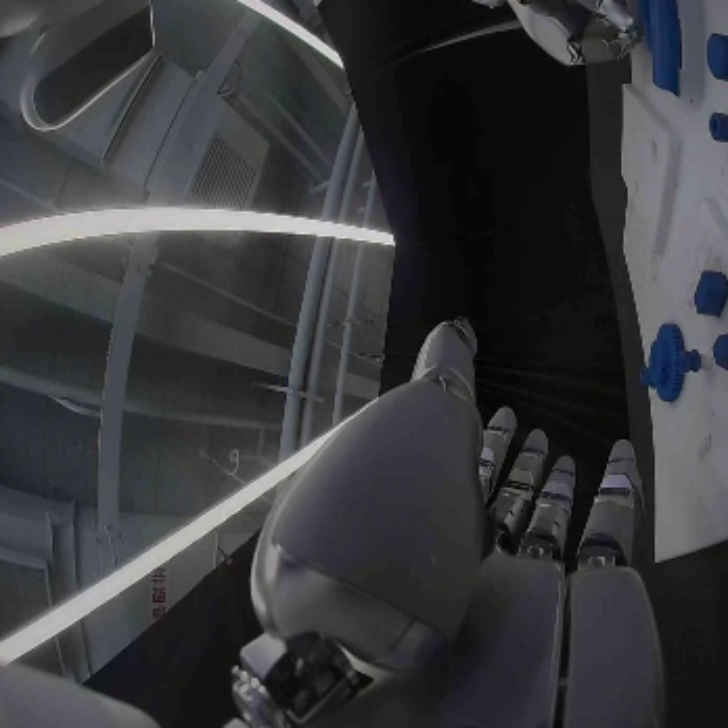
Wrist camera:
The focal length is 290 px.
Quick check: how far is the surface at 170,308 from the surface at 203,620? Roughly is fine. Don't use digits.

one hundred ninety-four centimetres

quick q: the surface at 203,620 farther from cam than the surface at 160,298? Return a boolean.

false

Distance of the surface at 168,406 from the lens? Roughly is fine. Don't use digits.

two hundred ten centimetres

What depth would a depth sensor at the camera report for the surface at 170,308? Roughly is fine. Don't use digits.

two hundred two centimetres

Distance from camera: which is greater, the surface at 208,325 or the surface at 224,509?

the surface at 208,325

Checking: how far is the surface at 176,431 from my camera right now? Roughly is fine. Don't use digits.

two hundred nineteen centimetres

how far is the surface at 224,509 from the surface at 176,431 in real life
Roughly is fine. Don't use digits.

one hundred centimetres

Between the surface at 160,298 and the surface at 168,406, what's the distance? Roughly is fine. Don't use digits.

seventy centimetres

